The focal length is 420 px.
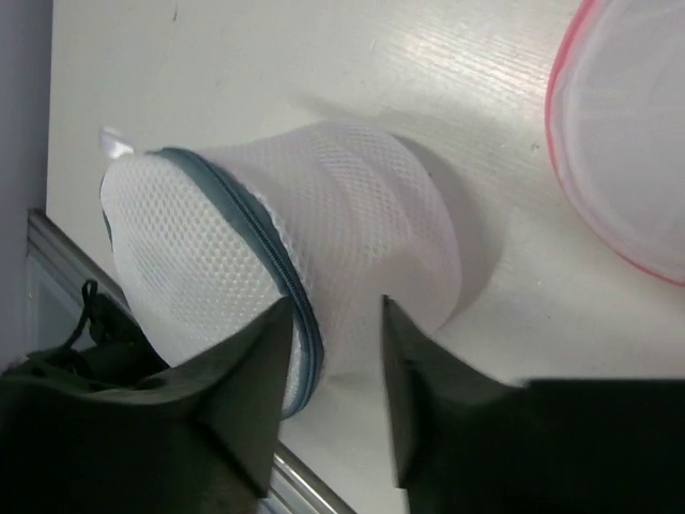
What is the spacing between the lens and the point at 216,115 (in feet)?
1.174

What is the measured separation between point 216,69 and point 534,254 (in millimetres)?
287

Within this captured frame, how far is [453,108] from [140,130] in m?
0.326

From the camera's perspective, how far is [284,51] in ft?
1.008

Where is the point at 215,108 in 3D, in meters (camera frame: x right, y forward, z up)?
(-0.116, 0.357, 0.125)

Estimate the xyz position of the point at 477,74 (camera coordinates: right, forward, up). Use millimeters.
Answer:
(72, 237, 102)

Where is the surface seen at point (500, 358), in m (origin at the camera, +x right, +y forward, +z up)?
(0.093, 0.260, -0.064)

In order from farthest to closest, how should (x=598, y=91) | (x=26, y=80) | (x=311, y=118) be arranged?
(x=26, y=80) > (x=311, y=118) > (x=598, y=91)

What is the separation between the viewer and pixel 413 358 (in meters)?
0.090

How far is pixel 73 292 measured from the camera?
0.567m

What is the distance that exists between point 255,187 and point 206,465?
128 mm

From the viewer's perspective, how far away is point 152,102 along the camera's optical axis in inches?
15.89

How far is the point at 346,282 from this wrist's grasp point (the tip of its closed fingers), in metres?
0.032

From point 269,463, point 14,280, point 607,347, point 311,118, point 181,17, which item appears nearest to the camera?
point 269,463

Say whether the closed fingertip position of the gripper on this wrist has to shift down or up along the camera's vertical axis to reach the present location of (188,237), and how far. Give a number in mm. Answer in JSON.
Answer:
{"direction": "up", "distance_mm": 26}

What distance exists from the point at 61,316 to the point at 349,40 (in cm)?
58.6

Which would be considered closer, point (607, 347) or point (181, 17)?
point (607, 347)

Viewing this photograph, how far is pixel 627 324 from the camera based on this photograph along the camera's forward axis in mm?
219

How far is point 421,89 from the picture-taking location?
25.6cm

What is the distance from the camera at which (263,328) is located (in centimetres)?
11.0

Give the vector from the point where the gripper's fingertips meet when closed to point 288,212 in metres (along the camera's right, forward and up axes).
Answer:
(-0.021, 0.027, 0.036)

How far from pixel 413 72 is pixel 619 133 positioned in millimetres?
120

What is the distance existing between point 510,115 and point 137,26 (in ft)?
1.185

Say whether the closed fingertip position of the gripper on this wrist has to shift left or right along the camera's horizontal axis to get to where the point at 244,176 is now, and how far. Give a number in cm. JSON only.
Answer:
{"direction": "left", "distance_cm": 4.0}

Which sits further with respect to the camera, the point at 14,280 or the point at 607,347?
the point at 14,280

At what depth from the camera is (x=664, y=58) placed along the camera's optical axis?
0.184 metres

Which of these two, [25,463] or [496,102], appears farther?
[496,102]
